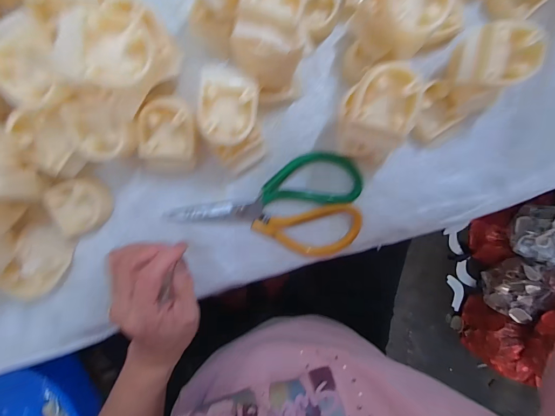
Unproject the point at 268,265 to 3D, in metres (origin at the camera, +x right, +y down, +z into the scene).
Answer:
(-0.009, 0.062, 0.326)

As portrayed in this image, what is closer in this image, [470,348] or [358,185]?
[358,185]

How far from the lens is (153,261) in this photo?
248 mm

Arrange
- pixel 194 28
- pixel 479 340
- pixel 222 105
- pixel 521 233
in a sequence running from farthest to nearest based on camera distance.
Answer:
pixel 479 340 → pixel 521 233 → pixel 194 28 → pixel 222 105

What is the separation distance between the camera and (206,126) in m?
0.244

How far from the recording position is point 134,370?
11.45 inches

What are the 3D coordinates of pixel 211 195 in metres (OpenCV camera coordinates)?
(-0.069, -0.013, 0.318)

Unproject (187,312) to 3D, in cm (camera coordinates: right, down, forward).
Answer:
(-7.8, 9.1, 26.7)

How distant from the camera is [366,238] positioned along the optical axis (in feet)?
1.077

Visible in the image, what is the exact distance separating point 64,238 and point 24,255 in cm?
3.3

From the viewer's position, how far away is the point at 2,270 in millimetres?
271

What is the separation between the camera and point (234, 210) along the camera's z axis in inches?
12.05

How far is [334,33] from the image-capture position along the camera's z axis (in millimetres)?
299

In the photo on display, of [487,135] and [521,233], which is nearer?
[487,135]

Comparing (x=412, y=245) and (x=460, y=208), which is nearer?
(x=460, y=208)

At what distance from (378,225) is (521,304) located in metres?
0.903

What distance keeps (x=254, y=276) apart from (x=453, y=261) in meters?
1.020

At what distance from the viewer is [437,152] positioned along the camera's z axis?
316 millimetres

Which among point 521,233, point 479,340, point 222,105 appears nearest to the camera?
point 222,105

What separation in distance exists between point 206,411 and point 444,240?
3.456 feet

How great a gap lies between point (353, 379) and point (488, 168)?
0.252 meters

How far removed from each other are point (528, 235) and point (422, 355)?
0.556 meters

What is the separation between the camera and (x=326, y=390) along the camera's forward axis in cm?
25.4
